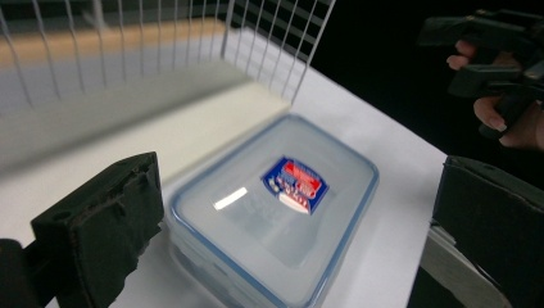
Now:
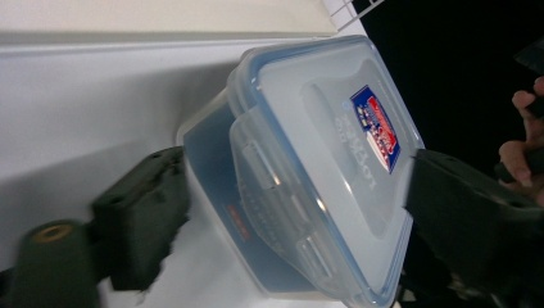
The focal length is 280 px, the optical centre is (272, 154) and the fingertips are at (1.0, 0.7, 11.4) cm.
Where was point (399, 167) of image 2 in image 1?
[327, 201]
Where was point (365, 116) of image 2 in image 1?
[277, 183]
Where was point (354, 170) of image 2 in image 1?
[266, 228]
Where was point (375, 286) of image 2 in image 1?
[293, 301]
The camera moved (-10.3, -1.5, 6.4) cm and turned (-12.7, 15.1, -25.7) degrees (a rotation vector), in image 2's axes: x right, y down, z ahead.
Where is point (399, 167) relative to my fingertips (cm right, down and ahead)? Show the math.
In image 1: (327, 201)
Lens distortion: small
With the camera's turn undone = (327, 201) rotated by (12.7, -15.1, 25.7) degrees = (243, 142)
Disparity in x = 243 - 399 = -156 px
Pixels from centre = 243 - 272 = -29 px
Depth = (focal length * move right - pixels from centre * move ahead) / disparity = (280 * (-10.3) - (-29) * 6.4) / (-156) = (-2884 - (-185.6)) / (-156) = -2698.4 / (-156) = 17.3 cm
Right of the camera = (x - centre x) * depth / focal length = (399 - 272) * 17.3 / 280 = 7.8 cm
Down from the camera = (y - centre y) * depth / focal length = (167 - 154) * 17.3 / 280 = 0.8 cm
From the fingertips = (right, down, depth) - fingertips = (7.8, 0.8, 17.3) - (1.0, 0.7, 11.4) = (6.8, 0.1, 5.9) cm
Between the fingers? no
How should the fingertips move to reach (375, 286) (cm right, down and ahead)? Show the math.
In image 1: (293, 301)
Lens distortion: small
With the camera's turn undone = (293, 301) rotated by (12.7, -15.1, 25.7) degrees = (172, 214)
Disparity in x = 172 - 375 = -203 px
Pixels from centre = 172 - 272 = -100 px
Depth = (focal length * move right - pixels from centre * move ahead) / disparity = (280 * (-10.3) - (-100) * 6.4) / (-203) = (-2884 - (-640)) / (-203) = -2244 / (-203) = 11.1 cm
Right of the camera = (x - centre x) * depth / focal length = (375 - 272) * 11.1 / 280 = 4.1 cm
Down from the camera = (y - centre y) * depth / focal length = (286 - 154) * 11.1 / 280 = 5.2 cm
From the fingertips = (right, down, depth) - fingertips = (4.1, 5.2, 11.1) - (1.0, 0.7, 11.4) = (3.1, 4.5, -0.3) cm
Between the fingers? no
